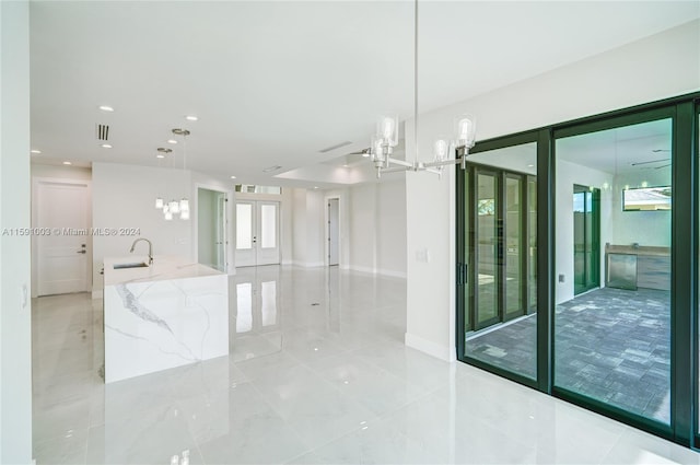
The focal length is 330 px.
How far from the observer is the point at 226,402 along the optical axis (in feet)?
8.82

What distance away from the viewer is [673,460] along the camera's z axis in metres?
2.01

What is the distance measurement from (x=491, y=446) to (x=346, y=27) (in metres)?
2.90

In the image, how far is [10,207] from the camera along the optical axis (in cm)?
154

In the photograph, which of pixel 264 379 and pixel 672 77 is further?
pixel 264 379

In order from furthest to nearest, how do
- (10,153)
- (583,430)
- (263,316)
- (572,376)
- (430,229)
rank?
(263,316) → (430,229) → (572,376) → (583,430) → (10,153)

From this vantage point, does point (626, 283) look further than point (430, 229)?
No

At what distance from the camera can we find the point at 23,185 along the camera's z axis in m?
1.68

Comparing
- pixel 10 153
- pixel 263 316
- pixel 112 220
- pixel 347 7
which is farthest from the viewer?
pixel 112 220

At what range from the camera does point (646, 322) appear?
2.45 metres

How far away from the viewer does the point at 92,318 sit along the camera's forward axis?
505 centimetres

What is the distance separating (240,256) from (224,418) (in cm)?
874

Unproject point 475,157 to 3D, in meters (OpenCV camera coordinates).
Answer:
(1.32, -0.80, 3.46)

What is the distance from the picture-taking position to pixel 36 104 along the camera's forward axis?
3381mm

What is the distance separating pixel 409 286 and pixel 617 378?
199 centimetres

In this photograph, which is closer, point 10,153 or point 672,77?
point 10,153

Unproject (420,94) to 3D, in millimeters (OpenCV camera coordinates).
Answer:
(680, -1329, 3160)

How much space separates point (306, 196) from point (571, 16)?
31.1ft

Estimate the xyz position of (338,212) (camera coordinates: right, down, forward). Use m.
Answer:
(-0.39, -0.68, 11.25)

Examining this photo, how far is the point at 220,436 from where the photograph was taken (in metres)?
2.25

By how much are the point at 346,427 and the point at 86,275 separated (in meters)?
7.30

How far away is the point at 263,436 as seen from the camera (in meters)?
2.24

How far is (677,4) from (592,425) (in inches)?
109
